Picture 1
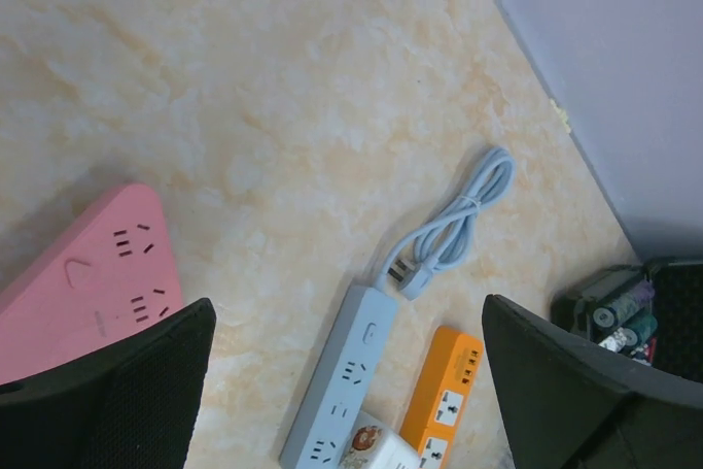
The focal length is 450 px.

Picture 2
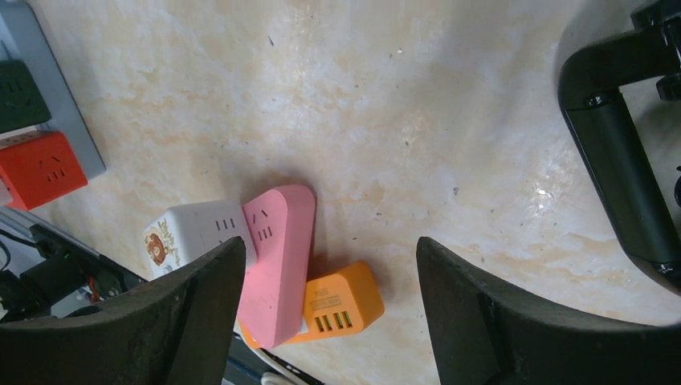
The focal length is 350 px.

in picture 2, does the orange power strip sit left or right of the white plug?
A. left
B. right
B.

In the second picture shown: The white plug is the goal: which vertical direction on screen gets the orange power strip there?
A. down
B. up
B.

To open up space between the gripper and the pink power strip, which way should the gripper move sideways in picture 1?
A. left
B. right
B.

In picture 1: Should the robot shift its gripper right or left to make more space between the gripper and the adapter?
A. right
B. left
B.

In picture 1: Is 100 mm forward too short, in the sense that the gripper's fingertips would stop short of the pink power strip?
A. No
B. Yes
A.

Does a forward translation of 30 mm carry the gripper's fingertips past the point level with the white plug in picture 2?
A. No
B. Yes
A.

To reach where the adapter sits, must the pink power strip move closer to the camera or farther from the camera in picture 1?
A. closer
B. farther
B.

